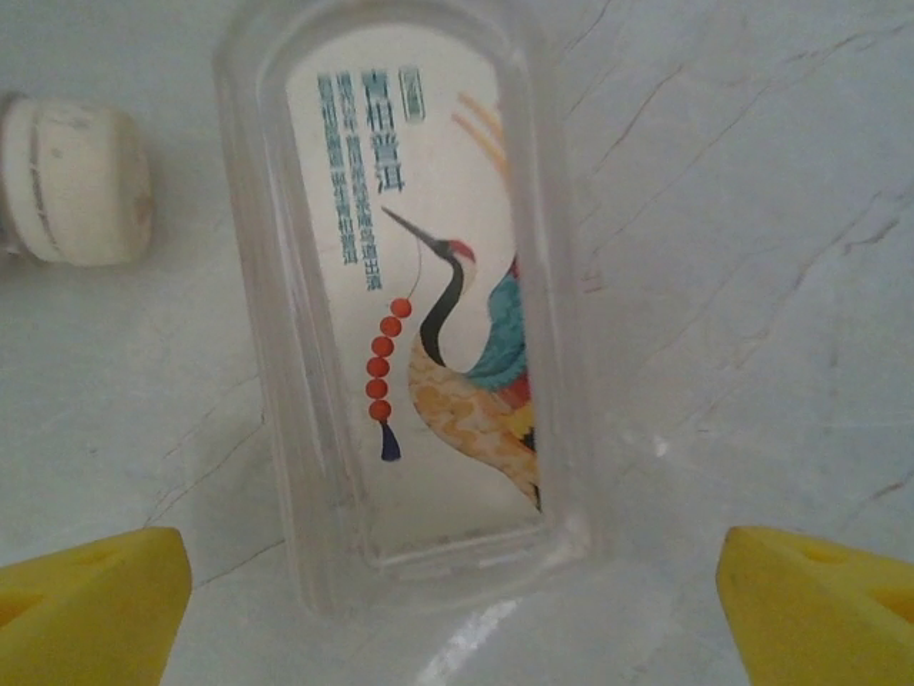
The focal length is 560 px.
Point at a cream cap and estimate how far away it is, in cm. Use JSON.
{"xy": [72, 179], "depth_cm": 10.0}
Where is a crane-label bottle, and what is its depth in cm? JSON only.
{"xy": [414, 316], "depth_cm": 8.0}
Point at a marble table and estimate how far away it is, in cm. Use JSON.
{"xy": [743, 216], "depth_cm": 15.1}
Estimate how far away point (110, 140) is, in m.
0.106
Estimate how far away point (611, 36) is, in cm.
14.5
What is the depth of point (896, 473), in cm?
15.8
